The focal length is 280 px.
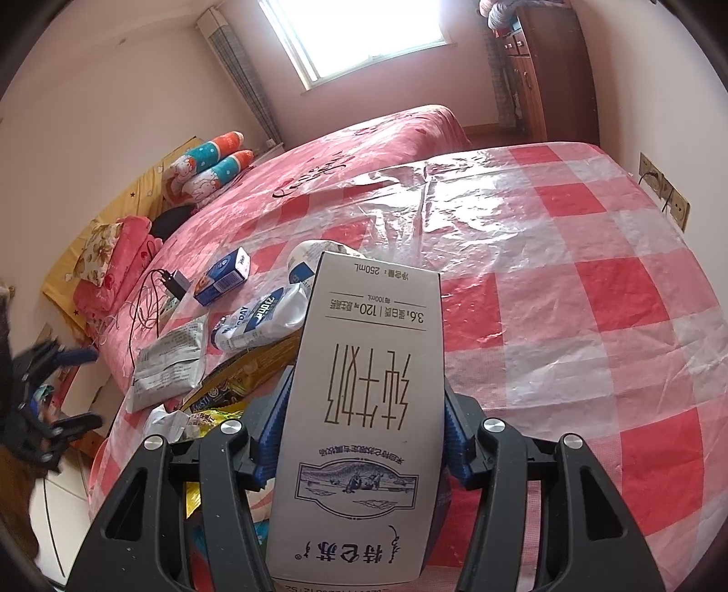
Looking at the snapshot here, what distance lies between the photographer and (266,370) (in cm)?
18.3

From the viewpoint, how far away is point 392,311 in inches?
4.40

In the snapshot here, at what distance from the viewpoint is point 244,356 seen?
183 millimetres

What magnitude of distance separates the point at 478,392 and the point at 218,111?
3217 millimetres

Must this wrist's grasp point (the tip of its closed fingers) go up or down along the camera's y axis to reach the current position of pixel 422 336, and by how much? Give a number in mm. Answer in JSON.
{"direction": "up", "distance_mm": 23}

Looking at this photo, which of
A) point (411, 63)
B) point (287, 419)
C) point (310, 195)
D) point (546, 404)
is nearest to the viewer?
point (287, 419)

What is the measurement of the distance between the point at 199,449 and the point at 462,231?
219 mm

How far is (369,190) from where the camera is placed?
0.338 m

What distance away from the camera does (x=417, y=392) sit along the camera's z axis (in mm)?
93

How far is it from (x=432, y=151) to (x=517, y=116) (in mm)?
1544

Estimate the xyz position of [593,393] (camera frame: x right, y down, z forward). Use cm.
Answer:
(10.7, 4.3, 9.5)

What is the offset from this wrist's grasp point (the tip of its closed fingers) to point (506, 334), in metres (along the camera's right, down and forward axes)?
(0.074, -0.019, 0.009)

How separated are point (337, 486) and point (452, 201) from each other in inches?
9.79

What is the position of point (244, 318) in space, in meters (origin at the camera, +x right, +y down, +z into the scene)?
(-0.088, 0.012, 0.189)

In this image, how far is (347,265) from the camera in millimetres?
122

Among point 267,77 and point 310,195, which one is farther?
point 267,77

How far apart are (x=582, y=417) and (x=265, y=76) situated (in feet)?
10.716

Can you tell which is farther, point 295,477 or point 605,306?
point 605,306

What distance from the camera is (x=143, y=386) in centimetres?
22.4

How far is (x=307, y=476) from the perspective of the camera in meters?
0.075

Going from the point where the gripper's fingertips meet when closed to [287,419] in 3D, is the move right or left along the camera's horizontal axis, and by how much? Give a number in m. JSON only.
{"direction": "left", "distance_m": 0.027}

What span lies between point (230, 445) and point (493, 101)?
2574mm

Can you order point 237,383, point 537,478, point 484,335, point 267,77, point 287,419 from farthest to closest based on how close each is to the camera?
1. point 267,77
2. point 237,383
3. point 484,335
4. point 287,419
5. point 537,478

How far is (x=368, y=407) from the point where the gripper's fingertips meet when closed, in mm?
41

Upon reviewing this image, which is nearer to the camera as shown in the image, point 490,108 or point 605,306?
point 605,306

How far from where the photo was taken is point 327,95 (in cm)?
211.3

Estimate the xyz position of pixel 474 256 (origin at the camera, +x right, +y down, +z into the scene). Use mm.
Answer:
(77, -32, 188)
